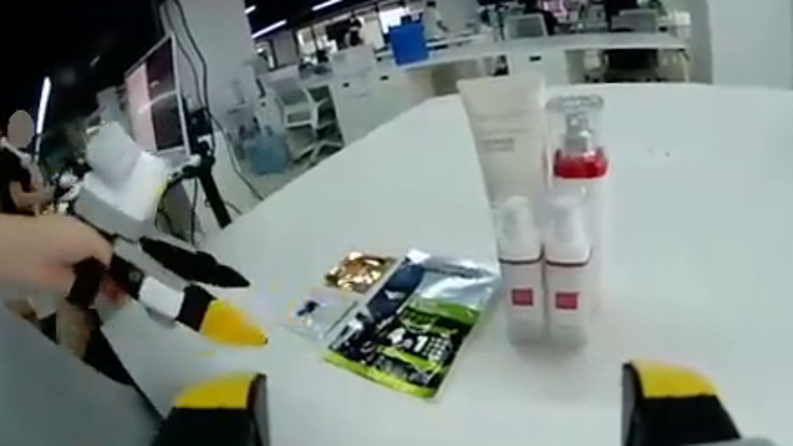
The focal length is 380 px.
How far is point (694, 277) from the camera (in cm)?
28.2
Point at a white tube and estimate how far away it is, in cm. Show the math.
Position in the image: (504, 107)
Endpoints: (476, 142), (544, 134)
Size in the image = √((544 - 476)² + (142 - 134)²) = 68 px
True size ≈ 4.8 cm
Depth = focal length × true size / size in the image = 380 × 4.8 / 68 = 26.8 cm
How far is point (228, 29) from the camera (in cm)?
380.9
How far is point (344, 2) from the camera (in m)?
4.960
